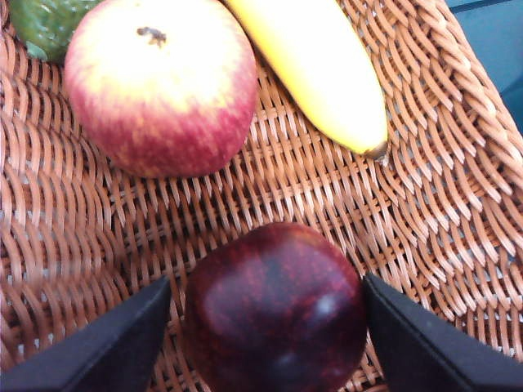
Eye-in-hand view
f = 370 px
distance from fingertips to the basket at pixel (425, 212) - 87mm
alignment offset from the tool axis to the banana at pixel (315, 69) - 19mm right, 66mm up
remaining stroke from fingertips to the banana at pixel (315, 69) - 64mm
